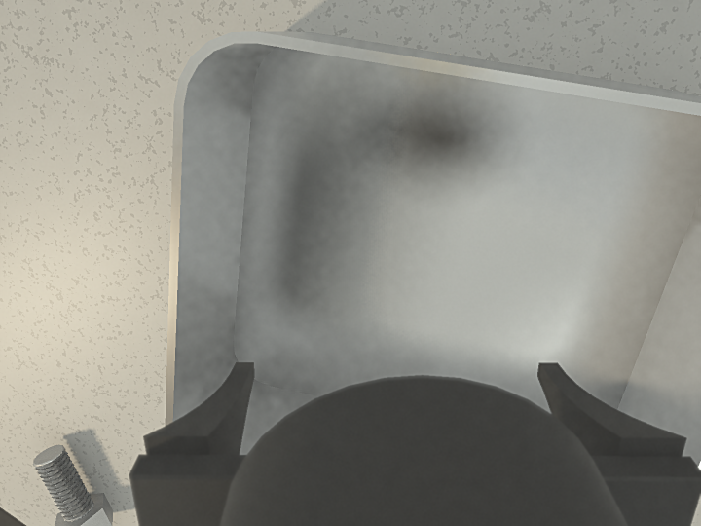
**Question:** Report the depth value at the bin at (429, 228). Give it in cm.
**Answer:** Estimated at 29 cm.

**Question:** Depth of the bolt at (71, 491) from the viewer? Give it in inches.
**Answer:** Around 15 in.

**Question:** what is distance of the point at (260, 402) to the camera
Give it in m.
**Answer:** Around 0.33 m.

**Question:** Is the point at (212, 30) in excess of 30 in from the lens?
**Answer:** no

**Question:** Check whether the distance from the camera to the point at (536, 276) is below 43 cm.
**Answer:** yes

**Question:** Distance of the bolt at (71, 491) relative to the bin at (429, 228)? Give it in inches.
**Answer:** approx 11 in

